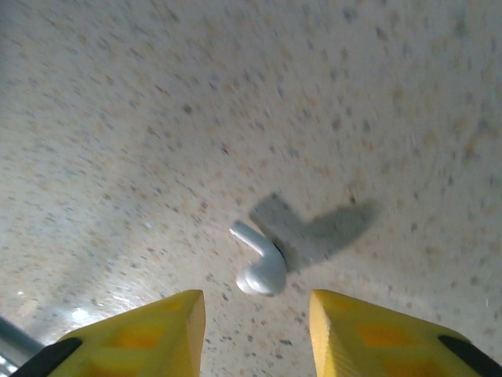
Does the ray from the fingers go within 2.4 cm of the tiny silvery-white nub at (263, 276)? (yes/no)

Yes

